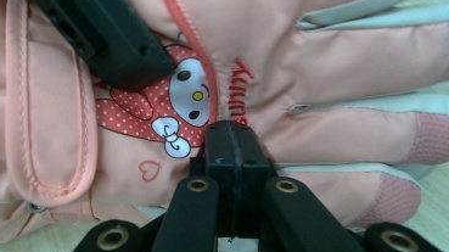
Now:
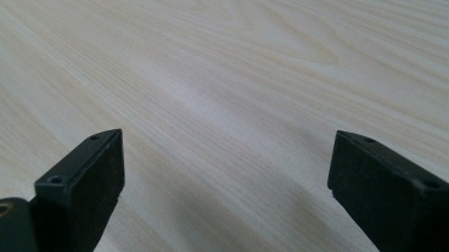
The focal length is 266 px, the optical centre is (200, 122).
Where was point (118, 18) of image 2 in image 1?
hidden
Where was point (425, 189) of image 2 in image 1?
on the gripper
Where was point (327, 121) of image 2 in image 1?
out of view
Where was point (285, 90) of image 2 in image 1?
out of view
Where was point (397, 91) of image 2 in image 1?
out of view
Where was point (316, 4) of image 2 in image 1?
out of view
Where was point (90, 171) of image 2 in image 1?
on the gripper
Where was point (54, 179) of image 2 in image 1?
on the gripper
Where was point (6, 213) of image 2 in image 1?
on the gripper
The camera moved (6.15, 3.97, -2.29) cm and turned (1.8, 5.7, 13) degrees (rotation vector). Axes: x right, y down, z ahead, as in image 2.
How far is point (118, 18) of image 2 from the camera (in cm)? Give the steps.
In image 1: hidden, so can't triangulate
Depth by eye ≈ 18.9 cm
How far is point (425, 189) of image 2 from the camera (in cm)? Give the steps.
In image 1: it moves with the camera, so can't triangulate
Depth by eye ≈ 5.9 cm
